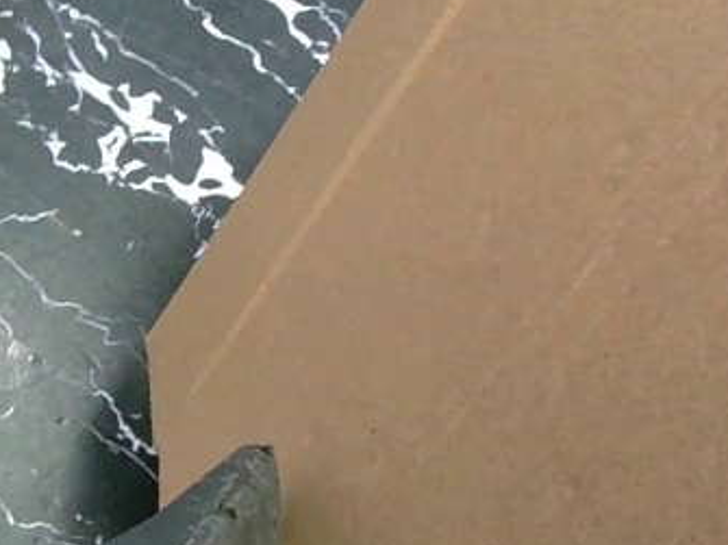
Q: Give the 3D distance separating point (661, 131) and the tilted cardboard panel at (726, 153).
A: 1.1 cm
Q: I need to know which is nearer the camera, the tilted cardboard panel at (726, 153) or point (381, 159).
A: the tilted cardboard panel at (726, 153)
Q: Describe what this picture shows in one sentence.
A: A flat brown board that looks like cardboard lies over a dark, marble-patterned surface with white veins, with the tip of a dark gripper finger at the bottom edge.
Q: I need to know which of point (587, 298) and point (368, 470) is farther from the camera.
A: point (368, 470)
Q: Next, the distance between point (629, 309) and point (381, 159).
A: 7.8 cm
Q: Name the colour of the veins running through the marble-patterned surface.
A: The veins are white.
